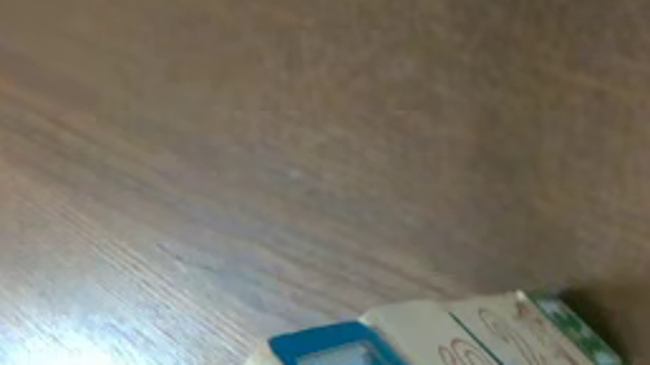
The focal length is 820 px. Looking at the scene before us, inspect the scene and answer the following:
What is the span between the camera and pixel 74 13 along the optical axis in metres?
0.356

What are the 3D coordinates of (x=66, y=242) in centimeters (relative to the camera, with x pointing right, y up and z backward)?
(-11.0, -2.6, -33.8)

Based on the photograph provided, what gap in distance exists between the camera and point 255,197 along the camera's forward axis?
0.291m

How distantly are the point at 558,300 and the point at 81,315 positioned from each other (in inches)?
7.62

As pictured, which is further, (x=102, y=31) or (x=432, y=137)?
(x=102, y=31)

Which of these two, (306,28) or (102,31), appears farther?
(102,31)

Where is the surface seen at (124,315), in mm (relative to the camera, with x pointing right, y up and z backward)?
(-79, -53, -315)

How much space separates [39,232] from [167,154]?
0.260ft

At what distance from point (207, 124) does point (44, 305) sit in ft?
0.368

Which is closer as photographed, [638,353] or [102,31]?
[638,353]

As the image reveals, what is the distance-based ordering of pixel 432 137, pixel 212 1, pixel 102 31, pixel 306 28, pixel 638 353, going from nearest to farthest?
pixel 638 353
pixel 432 137
pixel 306 28
pixel 212 1
pixel 102 31

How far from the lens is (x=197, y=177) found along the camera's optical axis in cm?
30.6

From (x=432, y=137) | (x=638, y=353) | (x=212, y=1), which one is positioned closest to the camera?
(x=638, y=353)

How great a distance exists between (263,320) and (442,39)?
4.35 inches

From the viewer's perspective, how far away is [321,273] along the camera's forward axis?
272 millimetres

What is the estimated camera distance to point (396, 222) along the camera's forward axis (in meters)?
0.261

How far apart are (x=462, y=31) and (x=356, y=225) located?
0.069m

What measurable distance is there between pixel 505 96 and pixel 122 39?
166mm

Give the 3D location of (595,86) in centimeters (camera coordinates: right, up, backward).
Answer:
(7.4, 2.6, -23.6)

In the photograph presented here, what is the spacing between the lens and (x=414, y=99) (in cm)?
26.4

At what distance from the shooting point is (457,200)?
252mm

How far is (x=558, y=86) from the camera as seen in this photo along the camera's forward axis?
0.792 feet

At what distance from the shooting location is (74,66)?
1.152 ft
